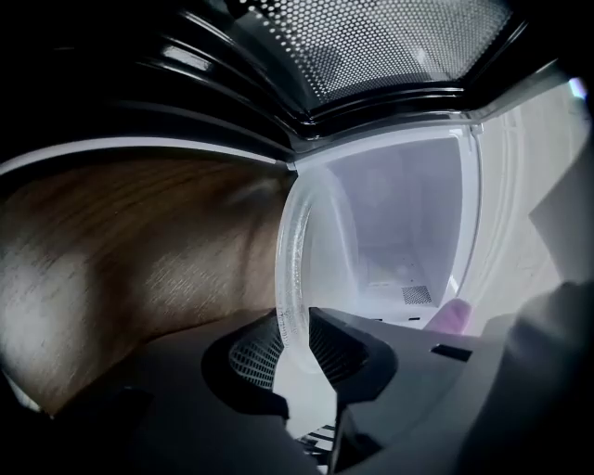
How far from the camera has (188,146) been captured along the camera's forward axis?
63 mm

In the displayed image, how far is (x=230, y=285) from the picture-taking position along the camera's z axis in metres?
0.095

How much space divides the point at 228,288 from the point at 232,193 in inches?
2.91

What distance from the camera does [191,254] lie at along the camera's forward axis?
2.91 inches

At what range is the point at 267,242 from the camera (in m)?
0.137

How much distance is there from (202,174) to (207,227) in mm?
38

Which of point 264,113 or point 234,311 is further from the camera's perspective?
point 234,311

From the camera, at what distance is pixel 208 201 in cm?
8.7

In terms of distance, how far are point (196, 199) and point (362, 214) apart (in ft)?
1.454

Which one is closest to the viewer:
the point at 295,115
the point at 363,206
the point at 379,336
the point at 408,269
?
the point at 379,336

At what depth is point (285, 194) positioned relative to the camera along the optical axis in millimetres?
172

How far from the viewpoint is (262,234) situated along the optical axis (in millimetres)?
131

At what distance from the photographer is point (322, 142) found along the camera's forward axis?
0.116m

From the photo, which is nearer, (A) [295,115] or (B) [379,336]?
(B) [379,336]

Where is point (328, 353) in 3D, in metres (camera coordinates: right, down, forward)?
(0.021, 0.076, 0.077)

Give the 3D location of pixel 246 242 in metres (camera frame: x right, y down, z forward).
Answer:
(-0.043, 0.003, 0.114)

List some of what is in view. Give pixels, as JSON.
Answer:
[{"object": "plate", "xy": [290, 260]}]

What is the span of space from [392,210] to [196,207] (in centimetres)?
46.6
